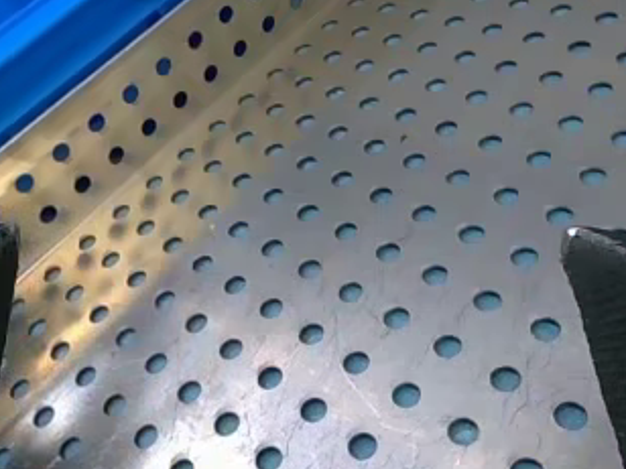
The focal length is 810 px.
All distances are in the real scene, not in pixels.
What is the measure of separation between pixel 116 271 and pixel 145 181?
3.7 centimetres

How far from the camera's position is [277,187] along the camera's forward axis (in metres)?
0.237

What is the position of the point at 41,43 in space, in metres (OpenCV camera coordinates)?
(-0.083, -0.058, 0.238)

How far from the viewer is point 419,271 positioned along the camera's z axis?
20.2 centimetres

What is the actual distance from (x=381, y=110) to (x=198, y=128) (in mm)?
63

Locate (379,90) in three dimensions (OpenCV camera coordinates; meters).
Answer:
(0.020, -0.044, 0.253)

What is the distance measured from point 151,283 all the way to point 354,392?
2.82 inches

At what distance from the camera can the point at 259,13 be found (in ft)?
0.903

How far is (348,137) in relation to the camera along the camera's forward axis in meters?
0.242

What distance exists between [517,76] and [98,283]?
13.4 cm

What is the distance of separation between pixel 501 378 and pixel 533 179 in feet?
0.184

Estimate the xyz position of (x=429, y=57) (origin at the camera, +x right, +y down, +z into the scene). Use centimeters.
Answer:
(3.6, -5.5, 25.5)

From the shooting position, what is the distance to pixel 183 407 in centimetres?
19.6

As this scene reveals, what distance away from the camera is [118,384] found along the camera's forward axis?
0.206 metres

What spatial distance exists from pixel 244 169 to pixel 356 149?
3.5cm

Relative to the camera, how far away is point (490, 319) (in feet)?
0.611

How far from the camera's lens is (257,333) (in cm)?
20.4

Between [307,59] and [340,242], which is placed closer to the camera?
[340,242]

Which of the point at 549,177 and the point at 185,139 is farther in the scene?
the point at 185,139

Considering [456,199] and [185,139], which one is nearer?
[456,199]

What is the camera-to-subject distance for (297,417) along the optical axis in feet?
0.608
